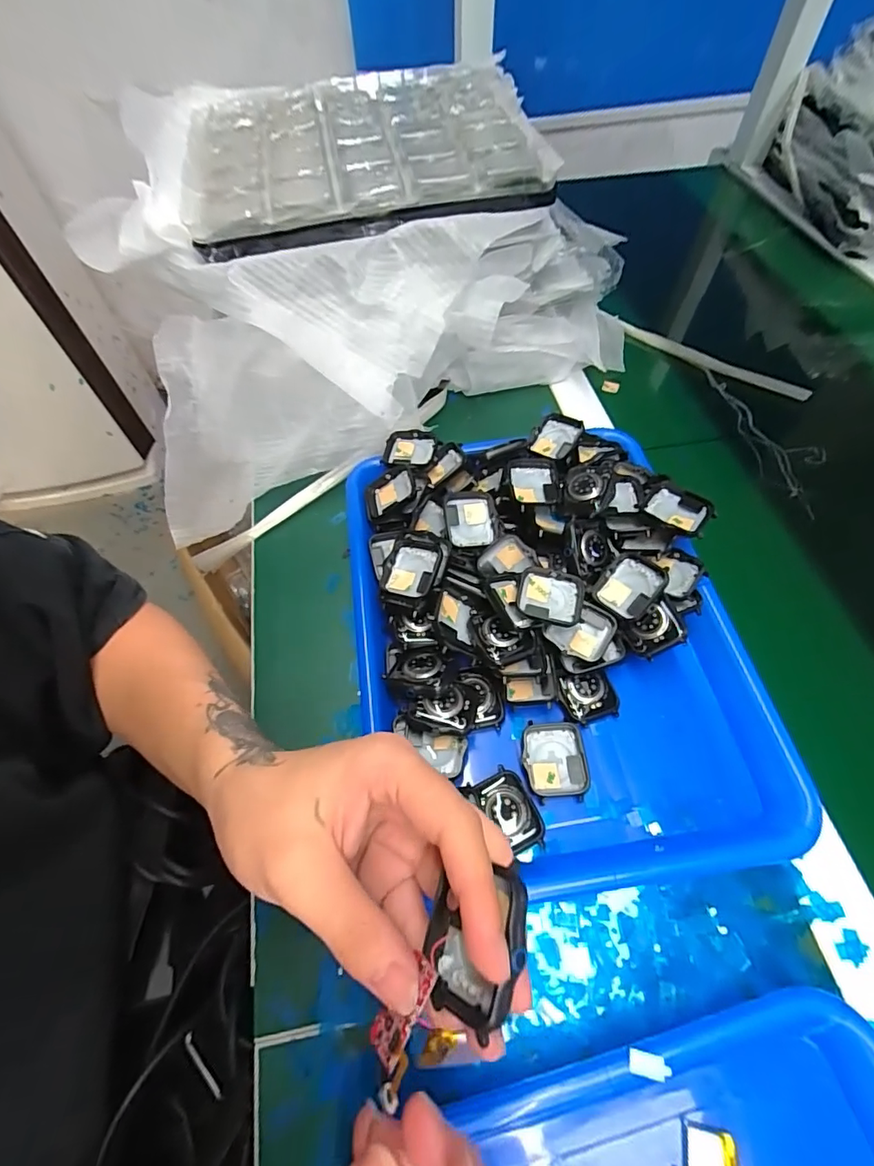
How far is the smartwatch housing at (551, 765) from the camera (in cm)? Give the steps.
Opposite edges: (557, 723), (556, 798)
Actual size ≈ 4.7 cm
Size in pixels = sqrt((557 - 556)^2 + (798 - 723)^2) = 75 px
Focal length ≈ 500 px
Depth = focal length * actual size / size in pixels = 500 * 4.7 / 75 = 31.3 cm
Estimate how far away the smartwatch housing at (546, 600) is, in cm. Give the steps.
Opposite edges: (517, 592), (582, 605)
Actual size ≈ 4.5 cm
Size in pixels = sqrt((582 - 517)^2 + (605 - 592)^2) = 66 px
Depth = focal length * actual size / size in pixels = 500 * 4.5 / 66 = 34.1 cm
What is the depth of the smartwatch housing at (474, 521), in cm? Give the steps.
Opposite edges: (470, 493), (470, 549)
Actual size ≈ 4.1 cm
Size in pixels = 549 - 493 = 56 px
Depth = focal length * actual size / size in pixels = 500 * 4.1 / 56 = 36.6 cm
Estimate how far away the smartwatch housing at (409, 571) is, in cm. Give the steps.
Opposite edges: (419, 535), (404, 607)
Actual size ≈ 5.0 cm
Size in pixels = sqrt((419 - 404)^2 + (607 - 535)^2) = 74 px
Depth = focal length * actual size / size in pixels = 500 * 5.0 / 74 = 33.8 cm
